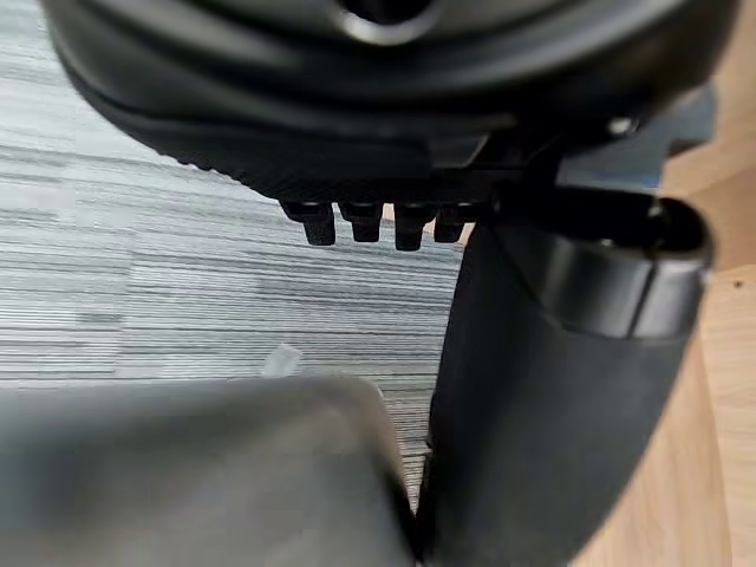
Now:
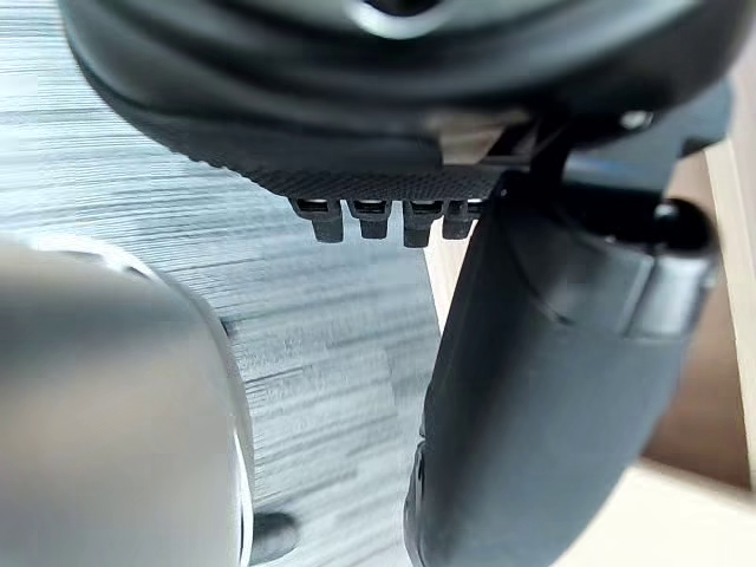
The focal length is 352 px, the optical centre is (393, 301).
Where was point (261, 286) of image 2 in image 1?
[365, 360]
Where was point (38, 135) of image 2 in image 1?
[207, 192]
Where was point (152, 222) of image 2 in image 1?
[282, 282]
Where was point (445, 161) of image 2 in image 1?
on the gripper
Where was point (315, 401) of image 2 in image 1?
hidden
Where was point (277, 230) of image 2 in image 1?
[390, 307]
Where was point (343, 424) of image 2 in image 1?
hidden
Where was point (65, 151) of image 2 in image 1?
[226, 210]
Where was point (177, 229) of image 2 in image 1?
[302, 292]
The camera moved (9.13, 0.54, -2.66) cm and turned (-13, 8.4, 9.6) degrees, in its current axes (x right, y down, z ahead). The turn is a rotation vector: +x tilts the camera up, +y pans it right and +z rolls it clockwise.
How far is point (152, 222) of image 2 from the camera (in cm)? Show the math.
Same point in image 1: (282, 282)
Lens distortion: small
Corrected for the turn = (282, 282) rotated by (13, -8.4, -9.6) degrees = (208, 222)
Shift in x = 208 - 152 = 56 px
Pixels from centre = 208 - 393 = -185 px
Depth = (focal length * move right - pixels from centre * move ahead) / shift = (352 * 9.13 - (-185) * (-2.66)) / 56 = (3213.76 - 492.1) / 56 = 2721.66 / 56 = 48.6 cm
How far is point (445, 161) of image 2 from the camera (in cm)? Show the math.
Same point in image 1: it moves with the camera, so can't triangulate
Estimated depth ≈ 5.3 cm
